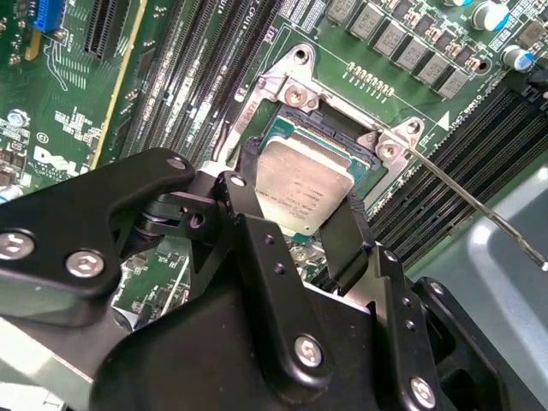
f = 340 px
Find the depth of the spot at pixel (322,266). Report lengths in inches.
7.5 in
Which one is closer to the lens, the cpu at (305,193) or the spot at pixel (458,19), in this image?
The spot at pixel (458,19)
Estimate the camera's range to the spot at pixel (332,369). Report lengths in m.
0.063 m
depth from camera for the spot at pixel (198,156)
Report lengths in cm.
15.2 cm
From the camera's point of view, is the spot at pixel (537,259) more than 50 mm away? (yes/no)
Yes
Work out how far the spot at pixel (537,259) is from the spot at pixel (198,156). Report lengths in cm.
12.6 cm
